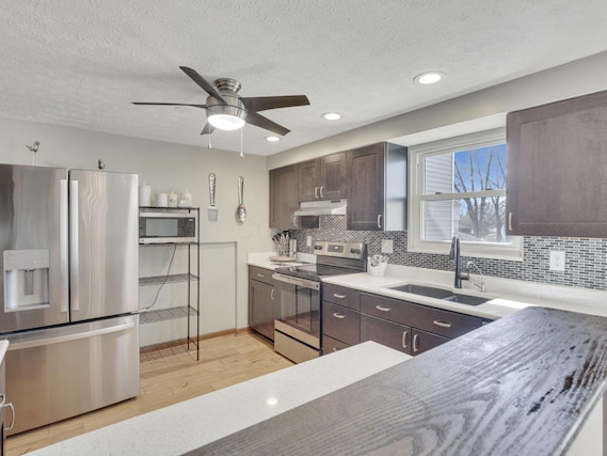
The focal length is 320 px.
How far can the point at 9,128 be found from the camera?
2.70 m

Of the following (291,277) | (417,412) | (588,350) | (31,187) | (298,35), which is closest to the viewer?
(417,412)

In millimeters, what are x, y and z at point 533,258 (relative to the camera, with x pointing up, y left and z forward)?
(-207, -1543, 2164)

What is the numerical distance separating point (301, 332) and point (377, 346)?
1.92m

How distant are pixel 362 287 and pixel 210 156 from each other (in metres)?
2.40

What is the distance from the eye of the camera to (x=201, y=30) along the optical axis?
147cm

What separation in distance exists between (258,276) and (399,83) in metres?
2.64

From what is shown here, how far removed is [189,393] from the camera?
2.69 meters

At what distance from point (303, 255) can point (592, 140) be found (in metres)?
3.01

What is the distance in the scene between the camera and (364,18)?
138 centimetres

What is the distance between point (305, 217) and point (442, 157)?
1755 mm

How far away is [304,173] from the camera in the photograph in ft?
11.9

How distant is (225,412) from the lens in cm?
85

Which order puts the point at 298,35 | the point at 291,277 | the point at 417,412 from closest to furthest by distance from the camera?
the point at 417,412, the point at 298,35, the point at 291,277

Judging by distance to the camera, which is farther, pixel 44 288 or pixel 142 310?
pixel 142 310

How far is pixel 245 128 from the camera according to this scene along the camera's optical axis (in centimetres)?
300

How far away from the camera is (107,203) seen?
2.44m

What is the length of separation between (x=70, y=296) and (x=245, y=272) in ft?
6.66

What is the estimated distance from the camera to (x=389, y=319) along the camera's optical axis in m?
2.34

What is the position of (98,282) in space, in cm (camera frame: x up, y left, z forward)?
(-40, 152, 242)

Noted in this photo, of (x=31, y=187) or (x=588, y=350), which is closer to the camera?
(x=588, y=350)

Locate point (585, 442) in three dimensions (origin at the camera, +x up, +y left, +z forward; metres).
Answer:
(-0.51, -0.67, 0.76)

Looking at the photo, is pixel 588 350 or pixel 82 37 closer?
pixel 588 350
